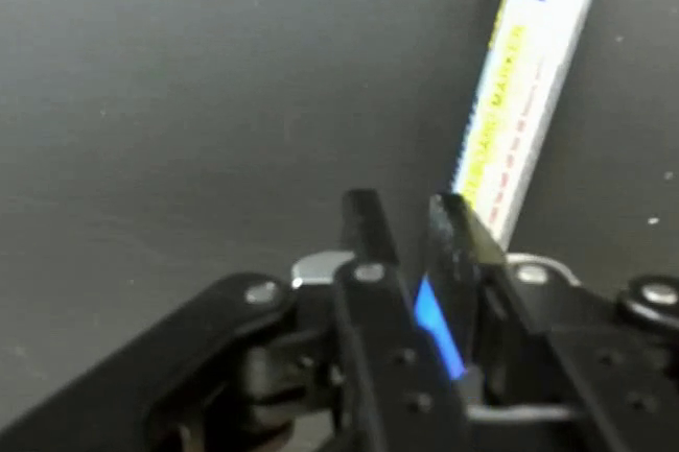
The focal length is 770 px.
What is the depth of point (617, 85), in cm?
19.1
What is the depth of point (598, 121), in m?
0.20
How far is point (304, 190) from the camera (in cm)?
21.0
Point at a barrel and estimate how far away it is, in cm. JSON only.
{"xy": [534, 60], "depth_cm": 17.2}
